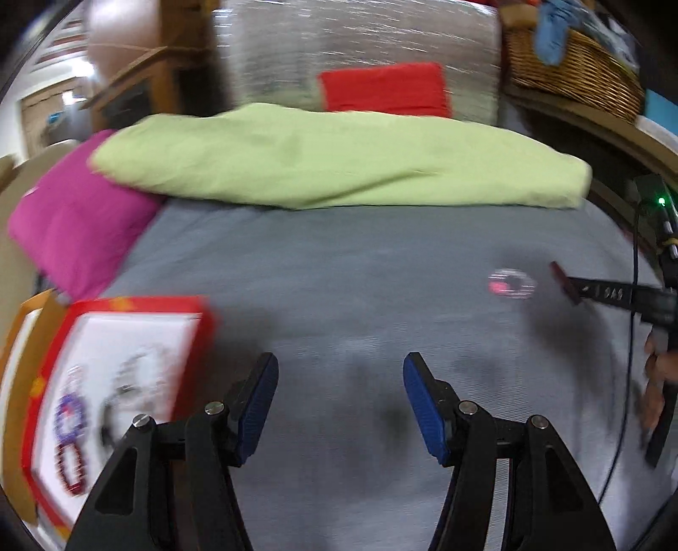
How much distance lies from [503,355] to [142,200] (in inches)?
20.62

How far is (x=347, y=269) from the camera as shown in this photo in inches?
9.73

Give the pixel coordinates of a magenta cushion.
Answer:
(81, 220)

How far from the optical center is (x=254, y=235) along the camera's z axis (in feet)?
0.995

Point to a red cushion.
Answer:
[381, 89]

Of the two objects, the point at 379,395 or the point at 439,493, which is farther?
the point at 379,395

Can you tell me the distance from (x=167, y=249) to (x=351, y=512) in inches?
14.16

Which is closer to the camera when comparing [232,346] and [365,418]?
[365,418]

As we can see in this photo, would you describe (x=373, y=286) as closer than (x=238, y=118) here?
Yes

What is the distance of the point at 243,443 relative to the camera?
6.5 cm

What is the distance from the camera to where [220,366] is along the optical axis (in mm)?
183

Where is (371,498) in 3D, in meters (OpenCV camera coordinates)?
(0.019, 0.116, 0.112)

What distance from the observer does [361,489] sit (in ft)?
0.382

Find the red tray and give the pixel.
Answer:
(199, 338)

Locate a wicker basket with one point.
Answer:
[572,63]

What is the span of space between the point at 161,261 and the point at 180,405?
0.224 metres

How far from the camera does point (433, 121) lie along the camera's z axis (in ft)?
1.245

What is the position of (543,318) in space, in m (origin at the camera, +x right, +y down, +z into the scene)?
(0.184, 0.025, 0.180)

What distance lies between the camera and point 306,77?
0.649 metres

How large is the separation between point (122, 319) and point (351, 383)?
250 millimetres

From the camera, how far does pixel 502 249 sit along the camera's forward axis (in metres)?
0.252

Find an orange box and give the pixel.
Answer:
(25,322)
